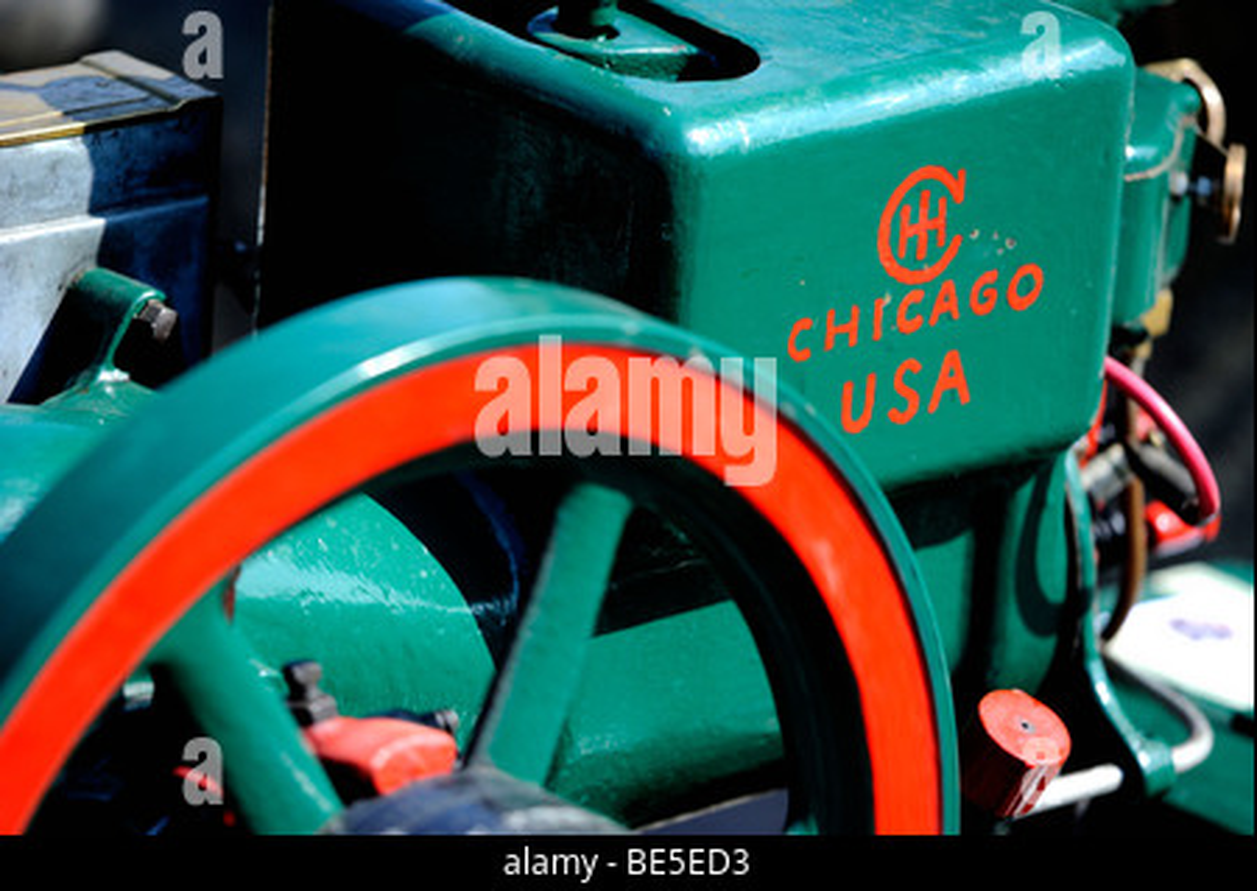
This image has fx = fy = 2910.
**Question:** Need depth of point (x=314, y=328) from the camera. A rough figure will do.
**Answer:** 4 feet.

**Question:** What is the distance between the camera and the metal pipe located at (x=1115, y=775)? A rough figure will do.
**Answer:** Looks like 6 feet.

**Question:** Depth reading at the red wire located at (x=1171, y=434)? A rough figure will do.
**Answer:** About 6 feet.

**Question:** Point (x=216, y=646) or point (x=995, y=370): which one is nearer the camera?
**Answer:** Point (x=216, y=646), it seems.

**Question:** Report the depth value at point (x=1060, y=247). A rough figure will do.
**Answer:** It's about 5 feet away.

